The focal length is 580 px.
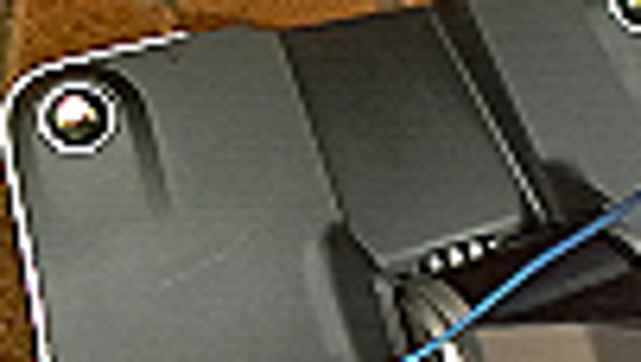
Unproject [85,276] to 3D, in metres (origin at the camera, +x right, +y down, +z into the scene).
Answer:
(-0.165, 0.067, 0.407)

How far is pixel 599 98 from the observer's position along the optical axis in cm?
54.7

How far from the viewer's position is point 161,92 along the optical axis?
17.73 inches

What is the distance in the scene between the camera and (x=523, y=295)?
354 millimetres

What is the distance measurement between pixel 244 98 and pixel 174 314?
0.17m

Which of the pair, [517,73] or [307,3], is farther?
[307,3]

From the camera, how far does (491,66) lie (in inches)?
20.97

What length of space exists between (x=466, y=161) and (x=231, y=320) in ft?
0.83

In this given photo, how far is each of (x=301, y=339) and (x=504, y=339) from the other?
148 millimetres

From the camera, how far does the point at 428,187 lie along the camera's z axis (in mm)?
507

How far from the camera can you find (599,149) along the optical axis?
530mm

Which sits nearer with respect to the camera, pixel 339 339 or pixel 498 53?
pixel 339 339

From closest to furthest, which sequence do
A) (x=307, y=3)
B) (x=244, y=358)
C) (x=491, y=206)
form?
(x=244, y=358) < (x=491, y=206) < (x=307, y=3)

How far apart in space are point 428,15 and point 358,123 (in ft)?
0.50

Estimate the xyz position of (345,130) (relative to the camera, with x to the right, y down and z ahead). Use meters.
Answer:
(0.022, -0.045, 0.509)

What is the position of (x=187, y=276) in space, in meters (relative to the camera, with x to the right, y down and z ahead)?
(-0.096, 0.068, 0.418)

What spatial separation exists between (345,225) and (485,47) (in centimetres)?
22.6

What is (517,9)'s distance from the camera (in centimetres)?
55.2

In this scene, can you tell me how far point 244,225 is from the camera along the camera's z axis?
0.43 meters

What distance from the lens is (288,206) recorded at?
1.457ft

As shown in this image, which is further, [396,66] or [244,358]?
[396,66]

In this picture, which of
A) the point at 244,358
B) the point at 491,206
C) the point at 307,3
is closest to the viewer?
the point at 244,358

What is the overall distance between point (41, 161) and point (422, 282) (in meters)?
0.28
